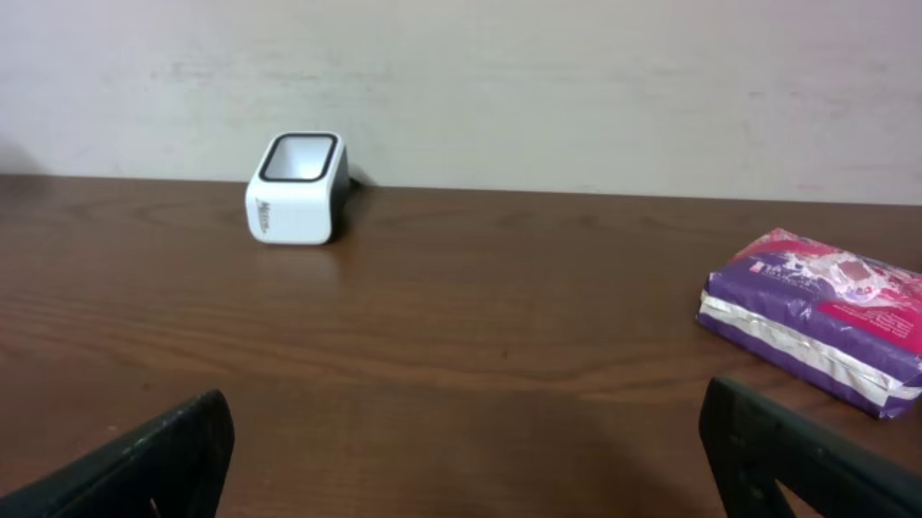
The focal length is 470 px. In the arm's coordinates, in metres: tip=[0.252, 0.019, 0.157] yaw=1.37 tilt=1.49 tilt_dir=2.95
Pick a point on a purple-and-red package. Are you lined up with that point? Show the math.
Purple-and-red package: at (814, 307)
Going straight down, the gripper lands: below the image
Offset right in the image ≈ 0.236 m
Offset up in the image ≈ 0.192 m
Image right, in the arm's axes = (cos(yaw), sin(yaw)) = (cos(1.37), sin(1.37)) = (0.199, 0.980)
Image up, in the arm's axes = (-sin(yaw), cos(yaw)) = (-0.980, 0.199)
Move = offset right * image right + offset up * image up = 0.236 * (0.199, 0.980) + 0.192 * (-0.980, 0.199) = (-0.141, 0.269) m
Goal = tip + move = (0.252, 0.019) + (-0.141, 0.269) = (0.111, 0.288) m
Distance to move = sqrt((-0.141)^2 + 0.269^2) = 0.304 m
Lined up (within 0.02 m)? 0.304 >= 0.02, so no
